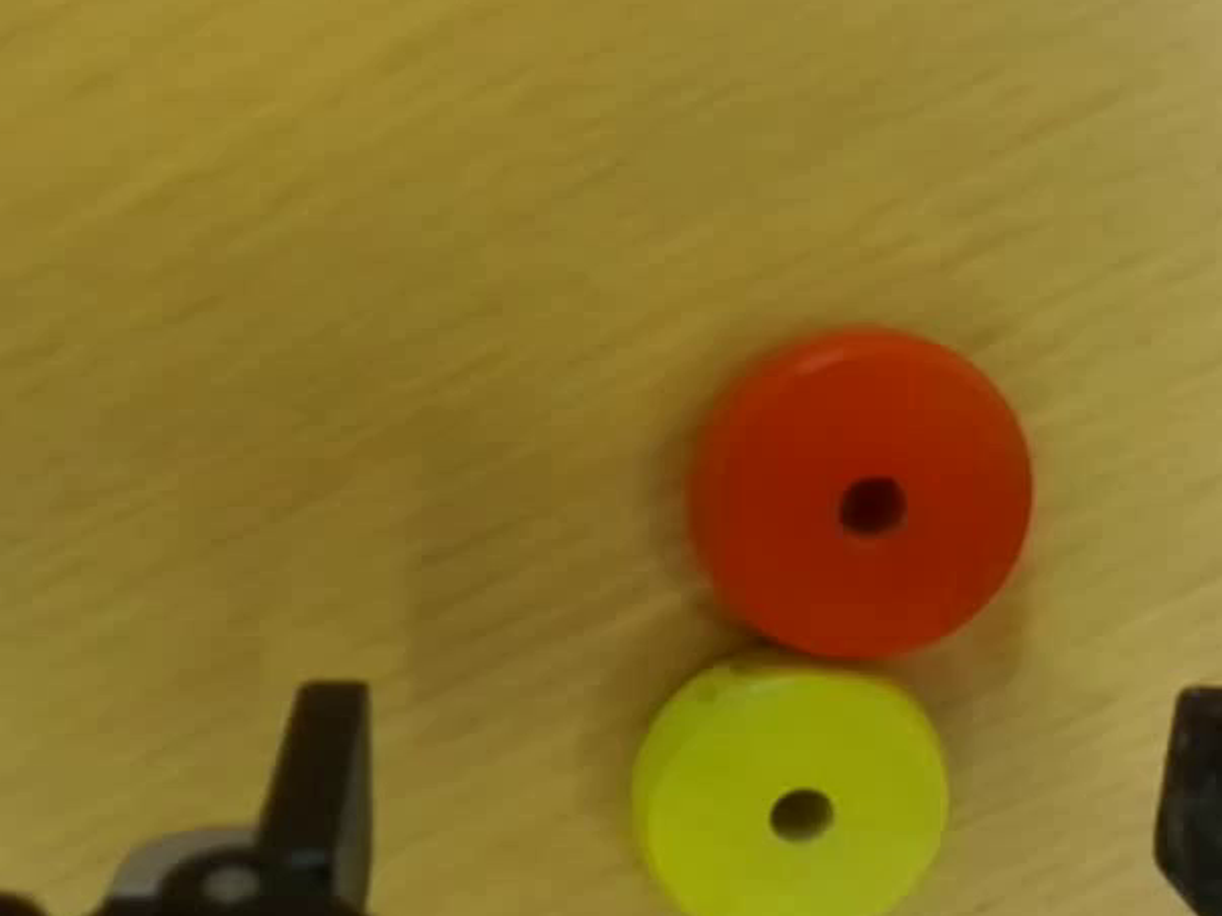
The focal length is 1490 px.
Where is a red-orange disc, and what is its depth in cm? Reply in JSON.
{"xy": [864, 584], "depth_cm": 16.2}
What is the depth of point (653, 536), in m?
0.170
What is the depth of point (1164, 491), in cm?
17.2
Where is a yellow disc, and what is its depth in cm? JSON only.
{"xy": [789, 890], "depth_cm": 17.6}
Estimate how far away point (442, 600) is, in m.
0.172
